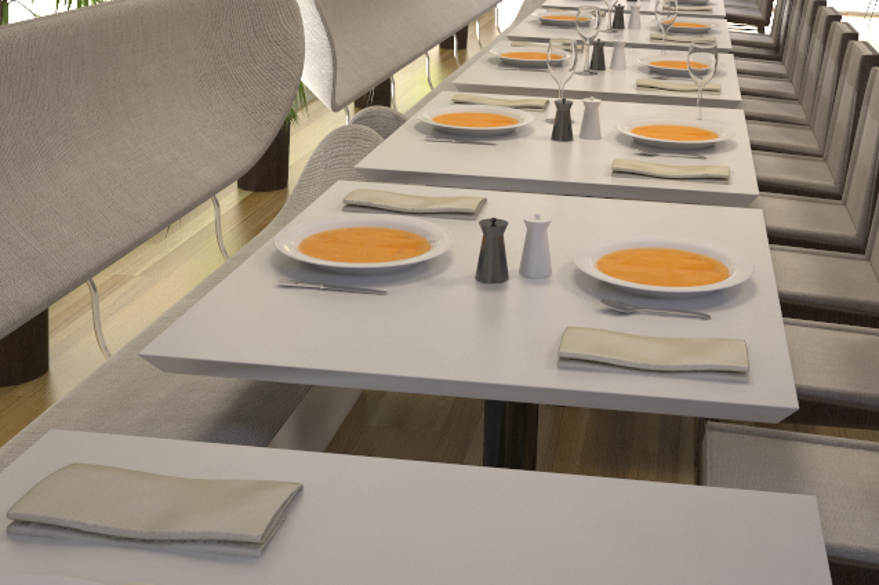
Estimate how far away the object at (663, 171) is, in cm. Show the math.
Endpoints: (611, 167), (729, 174)
Physical size ≈ 28.1 cm
Size in the image = sqrt((729 - 611)^2 + (174 - 167)^2) = 118 px
Focal length ≈ 1220 px
Distance = focal length * physical size / size in the image = 1220 * 28.1 / 118 = 290.5 cm
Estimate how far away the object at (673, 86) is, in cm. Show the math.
Endpoints: (635, 83), (721, 89)
Physical size ≈ 28.2 cm
Size in the image = sqrt((721 - 635)^2 + (89 - 83)^2) = 86 px
Distance = focal length * physical size / size in the image = 1220 * 28.2 / 86 = 400.0 cm
